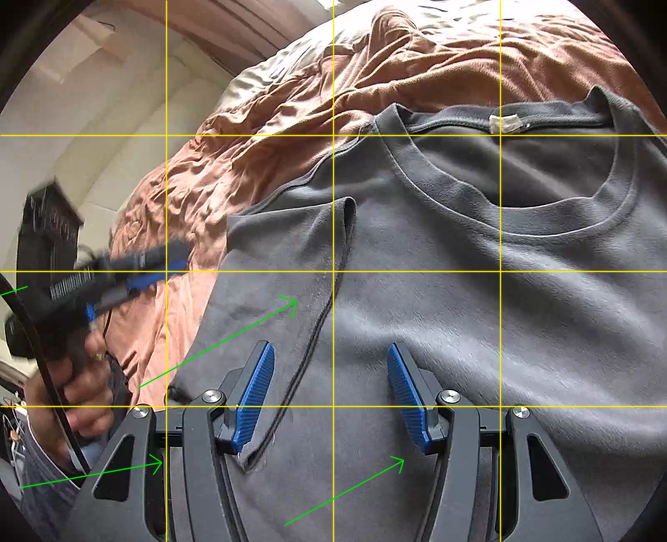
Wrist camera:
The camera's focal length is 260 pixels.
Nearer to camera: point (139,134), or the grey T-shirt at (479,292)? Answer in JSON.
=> {"value": "grey T-shirt at (479,292)"}
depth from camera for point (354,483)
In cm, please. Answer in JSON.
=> {"value_cm": 9.8}
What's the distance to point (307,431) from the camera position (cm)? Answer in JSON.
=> {"value_cm": 12.2}
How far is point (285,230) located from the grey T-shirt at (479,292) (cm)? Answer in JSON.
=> {"value_cm": 14.0}
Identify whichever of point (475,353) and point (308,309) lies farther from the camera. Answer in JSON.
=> {"value": "point (308,309)"}
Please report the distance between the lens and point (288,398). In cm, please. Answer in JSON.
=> {"value_cm": 13.6}
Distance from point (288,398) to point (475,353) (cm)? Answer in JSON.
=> {"value_cm": 10.0}
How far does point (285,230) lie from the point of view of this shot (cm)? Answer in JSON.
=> {"value_cm": 19.4}
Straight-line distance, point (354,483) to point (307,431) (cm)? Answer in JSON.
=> {"value_cm": 3.8}
